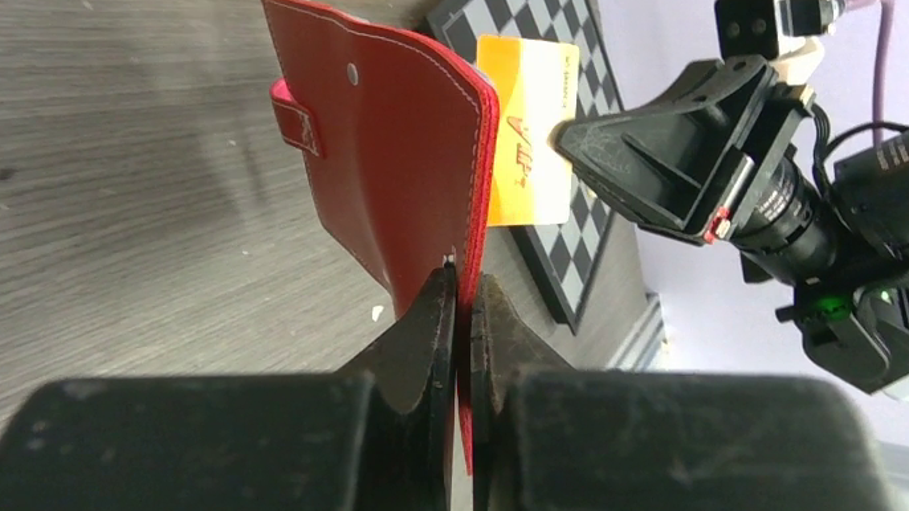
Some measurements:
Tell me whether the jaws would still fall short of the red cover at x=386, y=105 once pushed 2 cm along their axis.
yes

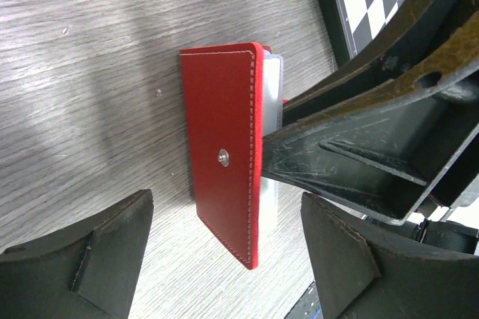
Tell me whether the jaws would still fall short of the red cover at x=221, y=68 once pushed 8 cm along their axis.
no

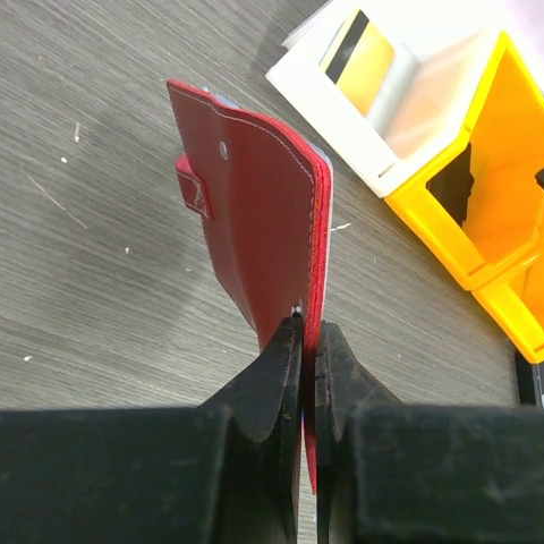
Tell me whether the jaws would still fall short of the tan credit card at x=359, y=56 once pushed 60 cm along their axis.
no

